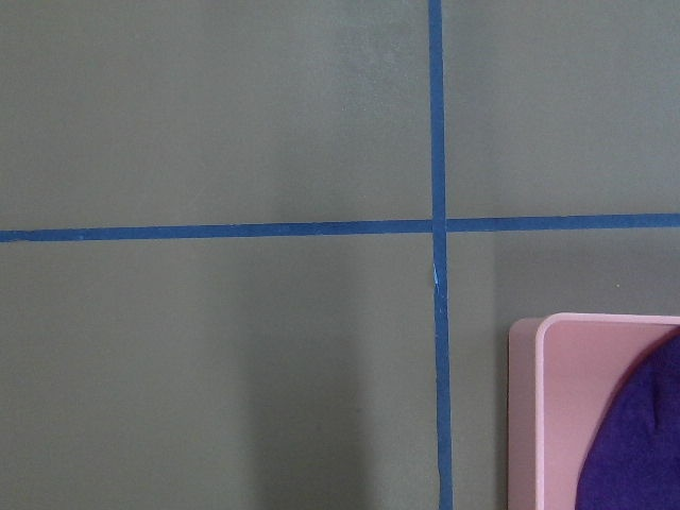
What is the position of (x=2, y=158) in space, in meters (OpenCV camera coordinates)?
(-0.285, -0.080, 0.412)

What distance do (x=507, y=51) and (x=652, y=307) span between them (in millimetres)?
220

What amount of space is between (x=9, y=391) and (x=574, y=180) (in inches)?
18.89

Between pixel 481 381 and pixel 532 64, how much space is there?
24.5 cm

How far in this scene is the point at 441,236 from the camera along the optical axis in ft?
1.229

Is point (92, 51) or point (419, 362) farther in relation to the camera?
point (92, 51)

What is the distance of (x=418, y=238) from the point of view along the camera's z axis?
37.6 cm

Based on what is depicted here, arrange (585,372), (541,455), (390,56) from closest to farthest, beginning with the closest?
(541,455), (585,372), (390,56)

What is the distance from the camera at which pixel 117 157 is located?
1.320 feet

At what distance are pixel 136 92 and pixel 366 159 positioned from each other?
198mm

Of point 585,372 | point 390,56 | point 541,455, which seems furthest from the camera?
point 390,56

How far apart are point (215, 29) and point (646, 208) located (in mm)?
363

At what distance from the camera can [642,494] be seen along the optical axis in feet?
1.112

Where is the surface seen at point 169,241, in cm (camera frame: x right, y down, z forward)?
(-13.7, -0.9, 39.5)

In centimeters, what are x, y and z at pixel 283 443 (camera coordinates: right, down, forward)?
(-4.4, 14.7, 37.8)

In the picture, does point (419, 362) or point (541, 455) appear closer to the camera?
point (541, 455)

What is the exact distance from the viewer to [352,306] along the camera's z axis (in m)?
0.379

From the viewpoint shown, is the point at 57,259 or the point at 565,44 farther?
the point at 57,259

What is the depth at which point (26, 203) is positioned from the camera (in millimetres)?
408

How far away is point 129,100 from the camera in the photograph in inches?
15.89

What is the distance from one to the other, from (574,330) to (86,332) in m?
0.380

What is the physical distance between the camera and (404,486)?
0.368 metres

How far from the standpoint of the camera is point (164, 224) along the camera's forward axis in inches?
15.59
